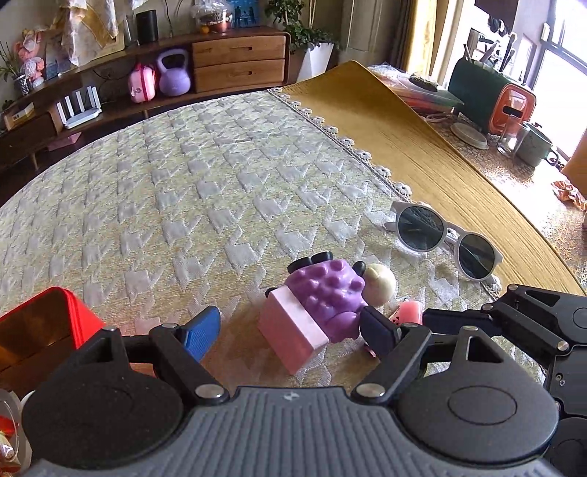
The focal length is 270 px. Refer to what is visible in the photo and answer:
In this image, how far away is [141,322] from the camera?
0.565 ft

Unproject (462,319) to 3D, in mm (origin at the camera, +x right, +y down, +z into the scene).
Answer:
(109, 47, 146)

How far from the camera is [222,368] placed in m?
0.158

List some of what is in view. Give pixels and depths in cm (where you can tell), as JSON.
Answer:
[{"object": "red box", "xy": [44, 330]}, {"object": "quilted cloth", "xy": [183, 184], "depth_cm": 26.8}, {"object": "yellow mat", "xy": [422, 147], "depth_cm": 35.8}]

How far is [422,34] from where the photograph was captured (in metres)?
1.040

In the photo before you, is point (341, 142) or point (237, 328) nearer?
point (237, 328)

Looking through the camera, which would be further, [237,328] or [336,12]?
[336,12]

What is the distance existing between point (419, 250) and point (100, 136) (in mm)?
1743

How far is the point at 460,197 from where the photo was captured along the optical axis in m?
0.289

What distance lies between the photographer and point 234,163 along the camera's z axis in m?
0.294

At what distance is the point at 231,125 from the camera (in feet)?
1.158

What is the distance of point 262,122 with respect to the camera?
362mm

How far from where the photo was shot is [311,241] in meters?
0.229

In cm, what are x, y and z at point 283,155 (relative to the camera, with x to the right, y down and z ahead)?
(-0.8, -10.4, 31.0)

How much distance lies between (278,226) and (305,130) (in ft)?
0.597

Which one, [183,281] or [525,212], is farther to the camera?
[525,212]

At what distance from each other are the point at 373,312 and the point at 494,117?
53.3 cm

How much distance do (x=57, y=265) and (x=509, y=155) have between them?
2.435 feet
